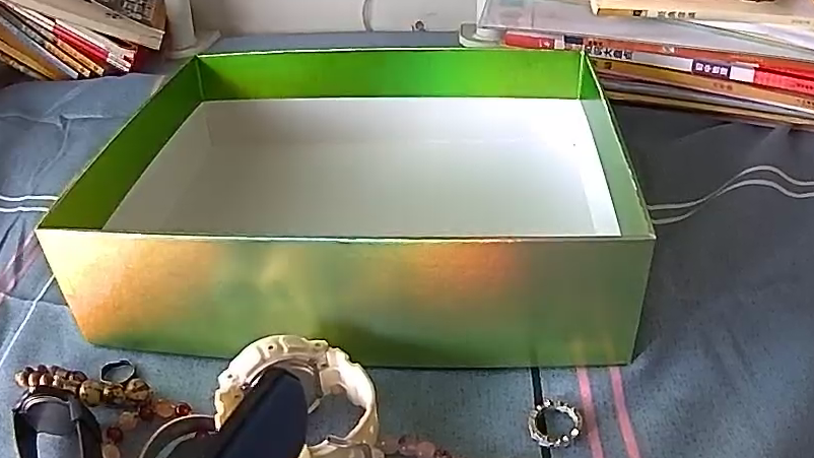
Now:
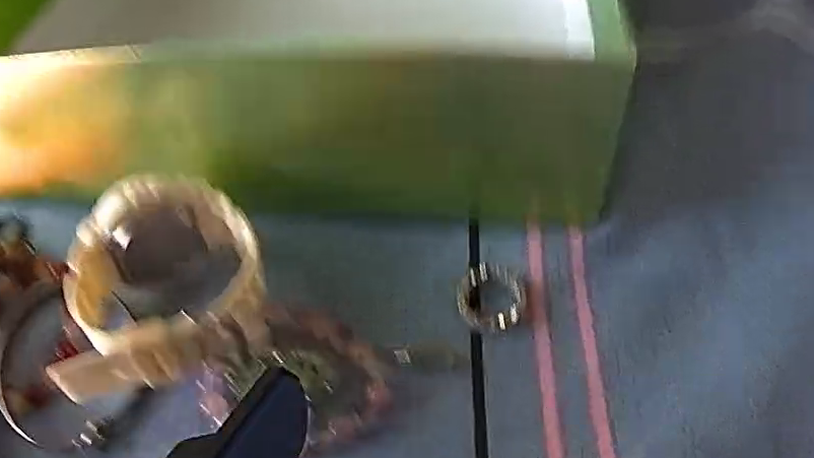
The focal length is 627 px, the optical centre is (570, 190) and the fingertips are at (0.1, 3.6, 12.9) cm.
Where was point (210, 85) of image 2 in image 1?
[310, 263]
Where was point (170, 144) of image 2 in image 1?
[278, 309]
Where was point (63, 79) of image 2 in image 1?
[181, 254]
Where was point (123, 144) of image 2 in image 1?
[236, 307]
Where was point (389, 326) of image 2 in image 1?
[477, 446]
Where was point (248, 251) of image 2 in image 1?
[360, 394]
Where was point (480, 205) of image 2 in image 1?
[537, 352]
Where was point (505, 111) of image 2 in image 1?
[550, 279]
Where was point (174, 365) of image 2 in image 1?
out of view
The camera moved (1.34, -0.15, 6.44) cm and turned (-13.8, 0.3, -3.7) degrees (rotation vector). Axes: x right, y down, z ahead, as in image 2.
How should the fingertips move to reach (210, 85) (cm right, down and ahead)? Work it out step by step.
Same point in image 1: (310, 263)
Lens distortion: too large to triangulate
Depth by eye ≈ 16.0 cm
Right of the camera ≈ -10.5 cm
Down from the camera ≈ -3.1 cm
Offset = (right, down, depth) - fingertips = (-10.5, -3.1, 16.0) - (0.1, 3.6, 12.9) = (-10.6, -6.7, 3.1) cm
Would closing now pinch that exact spot? no
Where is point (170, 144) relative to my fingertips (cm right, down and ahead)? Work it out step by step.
Same point in image 1: (278, 309)
Lens distortion: too large to triangulate
Depth by eye ≈ 17.4 cm
Right of the camera ≈ -13.1 cm
Down from the camera ≈ -1.5 cm
Offset = (right, down, depth) - fingertips = (-13.1, -1.5, 17.4) - (0.1, 3.6, 12.9) = (-13.2, -5.1, 4.5) cm
Would closing now pinch that exact spot? no
